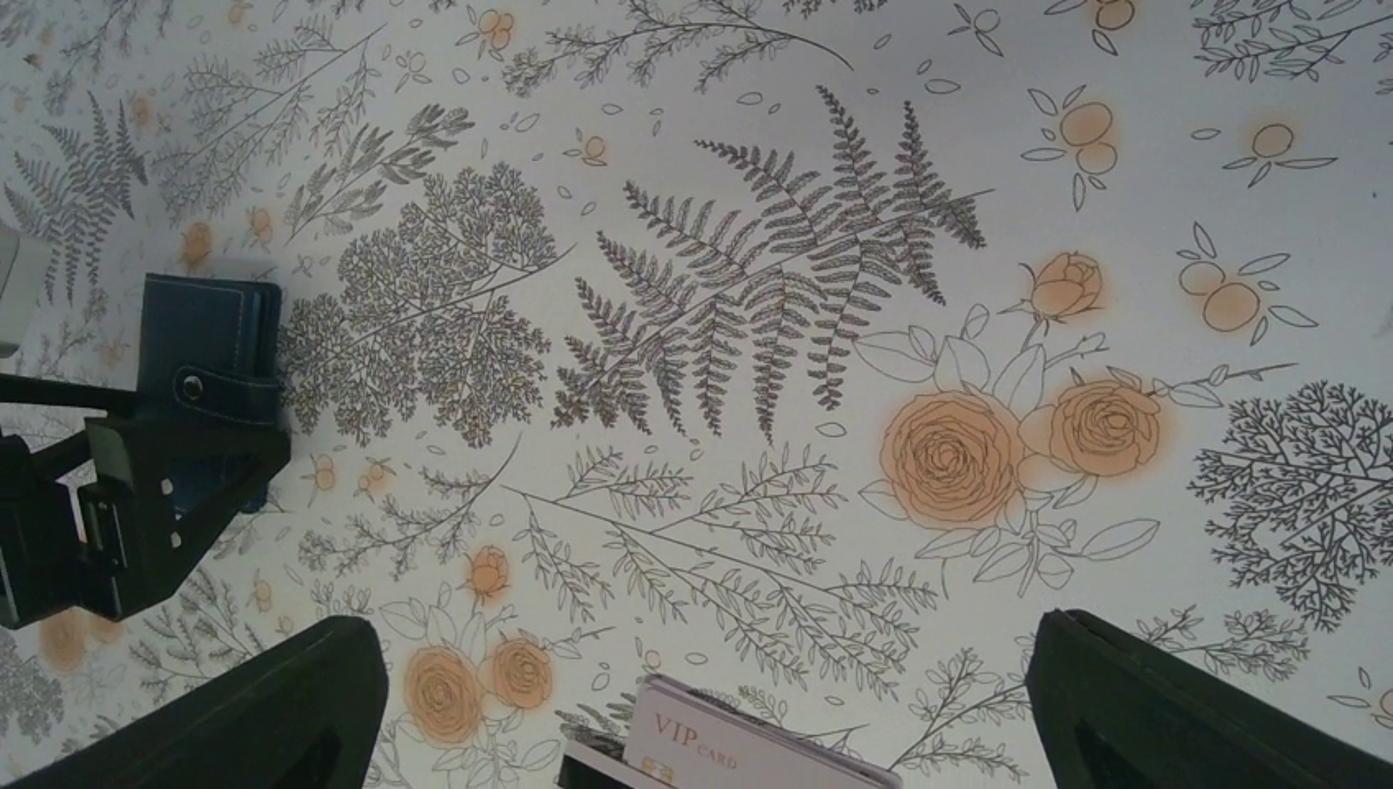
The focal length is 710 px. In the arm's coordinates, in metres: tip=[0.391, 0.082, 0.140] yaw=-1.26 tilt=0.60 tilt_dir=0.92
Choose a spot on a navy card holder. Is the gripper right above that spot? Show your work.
Navy card holder: pixel (211, 319)
Where the gripper would land: (873, 525)
Gap right in the image ≈ -0.275 m
Gap up in the image ≈ 0.080 m
Image right, in the arm's axes = (cos(yaw), sin(yaw)) = (cos(-1.26), sin(-1.26)) = (0.306, -0.952)
Image up, in the arm's axes = (-sin(yaw), cos(yaw)) = (0.952, 0.306)
Move = gap right × image right + gap up × image up = -0.275 × (0.306, -0.952) + 0.080 × (0.952, 0.306) = (-0.008, 0.286) m
Goal = tip + move = (0.391, 0.082) + (-0.008, 0.286) = (0.383, 0.368) m
Length of the move = √((-0.008)² + 0.286²) = 0.286 m
Lined up (within 0.02 m)? 0.286 ≥ 0.02, so no
